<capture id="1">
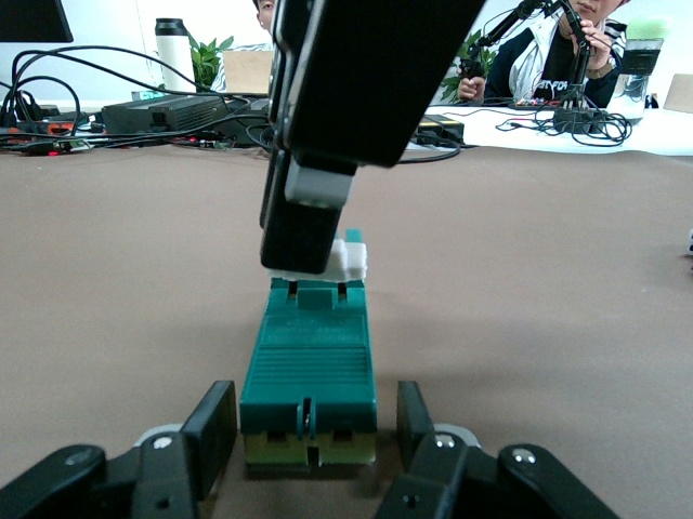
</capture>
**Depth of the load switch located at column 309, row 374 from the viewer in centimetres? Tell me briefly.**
About 14.1 centimetres.

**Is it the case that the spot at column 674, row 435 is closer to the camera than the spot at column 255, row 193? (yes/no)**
Yes.

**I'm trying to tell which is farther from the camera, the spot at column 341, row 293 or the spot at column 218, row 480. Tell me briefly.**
The spot at column 341, row 293 is further.

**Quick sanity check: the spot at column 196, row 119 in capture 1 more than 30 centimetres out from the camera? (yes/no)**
Yes.

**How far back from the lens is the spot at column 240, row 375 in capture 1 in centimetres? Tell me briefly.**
18.4 centimetres.

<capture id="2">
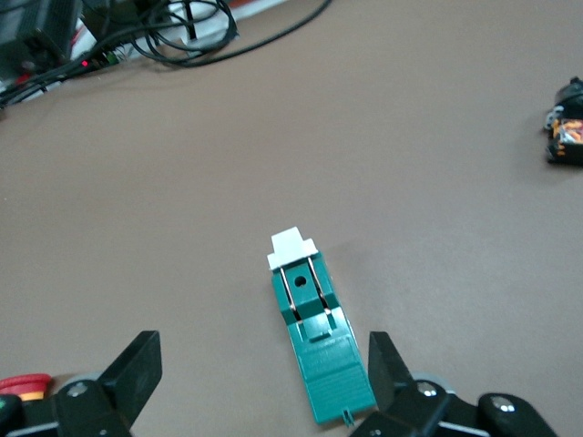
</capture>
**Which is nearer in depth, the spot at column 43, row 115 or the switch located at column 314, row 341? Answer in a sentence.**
The nearer one is the switch located at column 314, row 341.

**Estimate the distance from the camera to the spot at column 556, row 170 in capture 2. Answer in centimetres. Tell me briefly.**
30.2 centimetres.

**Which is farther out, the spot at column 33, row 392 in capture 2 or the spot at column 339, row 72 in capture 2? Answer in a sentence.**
That would be the spot at column 339, row 72 in capture 2.

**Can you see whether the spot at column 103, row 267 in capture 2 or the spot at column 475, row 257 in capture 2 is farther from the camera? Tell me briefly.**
The spot at column 103, row 267 in capture 2 is farther.

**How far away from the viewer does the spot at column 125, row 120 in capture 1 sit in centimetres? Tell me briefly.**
The depth is 65.7 centimetres.

